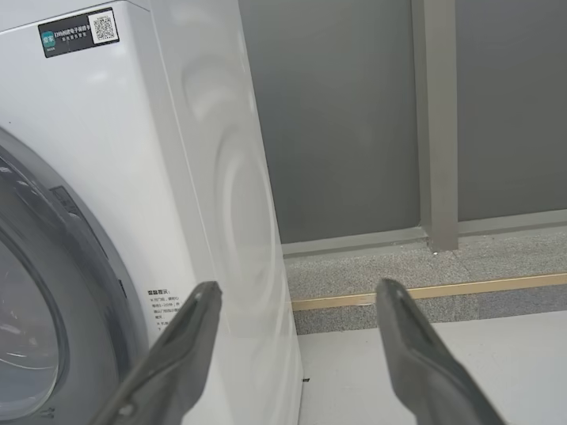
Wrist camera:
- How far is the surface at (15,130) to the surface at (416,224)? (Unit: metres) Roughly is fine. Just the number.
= 1.20
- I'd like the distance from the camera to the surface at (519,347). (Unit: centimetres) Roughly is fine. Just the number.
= 92
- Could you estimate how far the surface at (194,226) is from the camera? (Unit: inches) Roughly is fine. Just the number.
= 16
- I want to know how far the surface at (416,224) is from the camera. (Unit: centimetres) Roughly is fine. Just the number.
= 133
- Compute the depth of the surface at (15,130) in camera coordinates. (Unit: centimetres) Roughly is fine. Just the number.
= 36
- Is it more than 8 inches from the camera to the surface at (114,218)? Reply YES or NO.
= YES.
